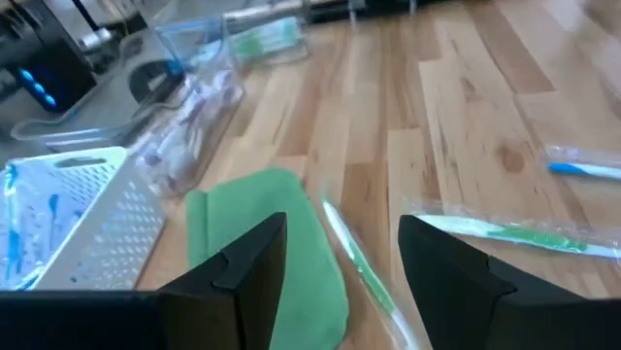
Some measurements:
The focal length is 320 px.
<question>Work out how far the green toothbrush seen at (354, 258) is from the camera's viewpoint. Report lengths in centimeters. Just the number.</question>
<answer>24.7</answer>
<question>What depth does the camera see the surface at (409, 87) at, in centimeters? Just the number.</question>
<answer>39.9</answer>
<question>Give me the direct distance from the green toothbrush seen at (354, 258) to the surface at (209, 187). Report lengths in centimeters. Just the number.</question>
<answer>19.0</answer>
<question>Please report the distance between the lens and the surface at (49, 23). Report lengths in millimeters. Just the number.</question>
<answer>3006</answer>
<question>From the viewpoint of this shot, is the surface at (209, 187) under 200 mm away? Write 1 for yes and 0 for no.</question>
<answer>0</answer>
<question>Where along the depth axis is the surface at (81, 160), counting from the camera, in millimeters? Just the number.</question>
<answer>299</answer>
